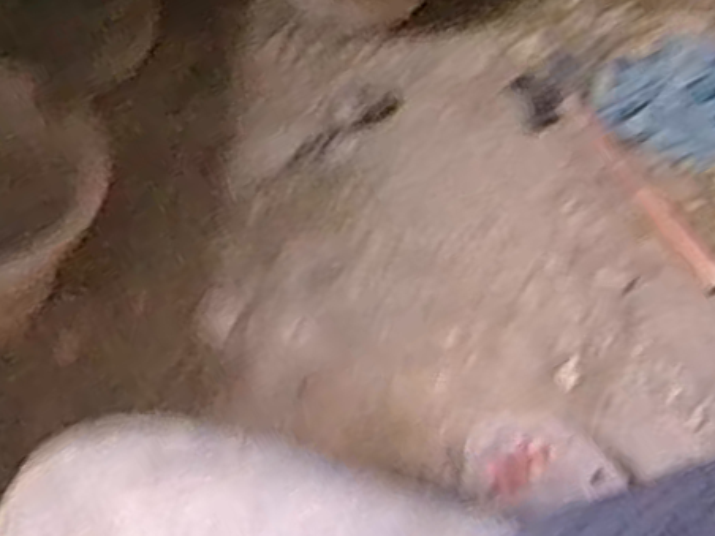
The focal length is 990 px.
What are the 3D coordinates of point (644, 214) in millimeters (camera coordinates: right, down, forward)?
(278, -53, 952)

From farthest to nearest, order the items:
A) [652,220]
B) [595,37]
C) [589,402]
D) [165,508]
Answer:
[595,37], [652,220], [589,402], [165,508]

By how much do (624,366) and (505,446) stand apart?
167mm

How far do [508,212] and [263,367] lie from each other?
28.3cm

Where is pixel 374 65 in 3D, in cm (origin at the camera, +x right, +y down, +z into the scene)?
(1.8, -21.8, 105.1)

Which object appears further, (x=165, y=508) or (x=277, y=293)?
(x=277, y=293)

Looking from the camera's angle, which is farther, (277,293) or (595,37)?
(595,37)

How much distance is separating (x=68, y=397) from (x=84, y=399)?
1.3 centimetres

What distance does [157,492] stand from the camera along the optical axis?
19.95 inches

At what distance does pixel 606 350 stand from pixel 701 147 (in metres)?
0.253

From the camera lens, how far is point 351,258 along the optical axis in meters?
0.948

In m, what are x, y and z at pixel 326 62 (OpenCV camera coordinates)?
(-0.033, -0.219, 1.043)

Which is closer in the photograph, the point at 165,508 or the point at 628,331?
the point at 165,508

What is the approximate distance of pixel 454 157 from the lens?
3.325ft

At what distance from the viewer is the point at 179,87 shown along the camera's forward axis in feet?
3.323

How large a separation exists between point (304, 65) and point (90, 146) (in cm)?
28.4

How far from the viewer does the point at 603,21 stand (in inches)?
43.60

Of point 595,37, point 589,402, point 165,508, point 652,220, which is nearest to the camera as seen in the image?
point 165,508

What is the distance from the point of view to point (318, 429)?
2.790ft

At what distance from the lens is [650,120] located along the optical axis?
99.4 cm

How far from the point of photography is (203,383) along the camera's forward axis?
0.879 m

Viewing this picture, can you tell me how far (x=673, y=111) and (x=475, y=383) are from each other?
0.357m

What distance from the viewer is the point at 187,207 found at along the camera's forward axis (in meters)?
0.967
